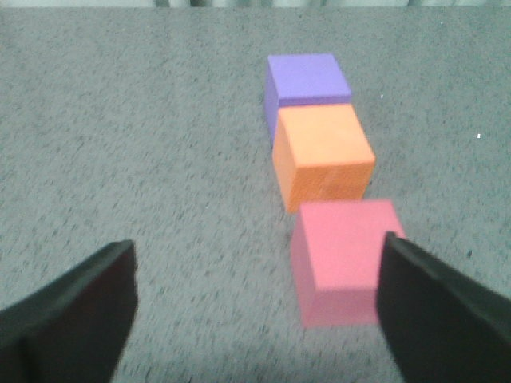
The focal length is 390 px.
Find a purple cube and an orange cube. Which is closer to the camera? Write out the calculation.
Purple cube: at (299, 79), depth: about 33.3 cm
Orange cube: at (323, 155), depth: about 27.3 cm
Depths: 27.3 < 33.3
Closer: orange cube
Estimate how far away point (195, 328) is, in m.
0.249
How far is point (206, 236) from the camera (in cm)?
29.4
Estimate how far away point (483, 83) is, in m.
0.444
